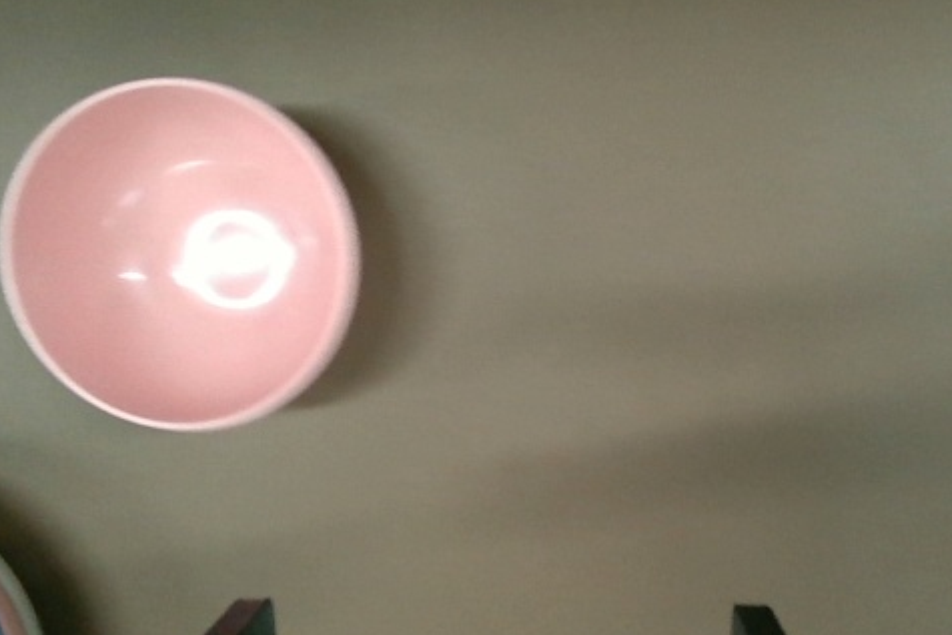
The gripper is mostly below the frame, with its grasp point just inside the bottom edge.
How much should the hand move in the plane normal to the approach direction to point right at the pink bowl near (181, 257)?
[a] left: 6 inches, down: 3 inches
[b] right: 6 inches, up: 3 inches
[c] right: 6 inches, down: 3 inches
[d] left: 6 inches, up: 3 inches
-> [d]
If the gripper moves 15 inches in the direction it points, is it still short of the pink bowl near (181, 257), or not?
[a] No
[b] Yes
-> [a]
